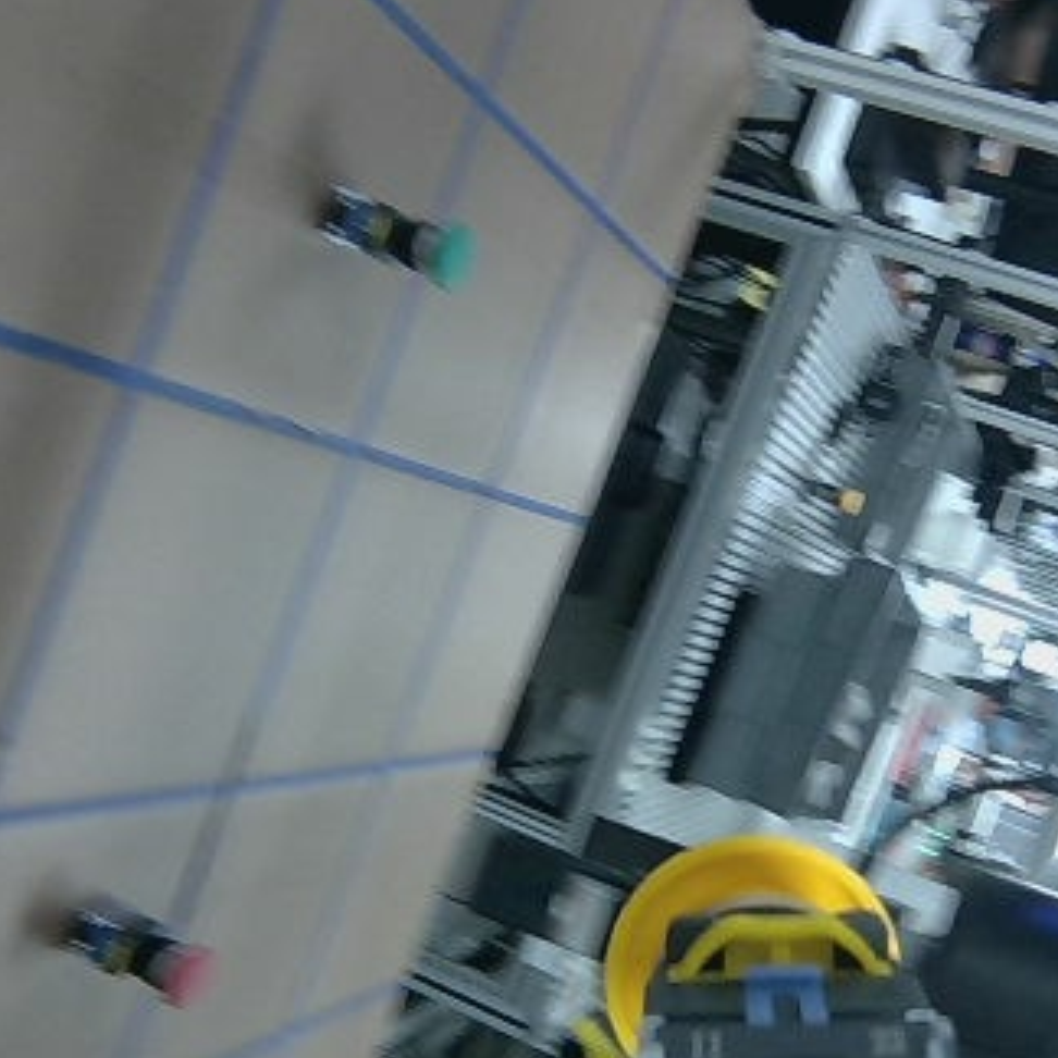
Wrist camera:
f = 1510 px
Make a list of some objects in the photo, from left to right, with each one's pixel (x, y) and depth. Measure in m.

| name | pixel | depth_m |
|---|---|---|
| small bottle with red cap | [112, 935] | 0.903 |
| small bottle with green cap | [364, 223] | 0.857 |
| aluminum frame | [667, 612] | 2.014 |

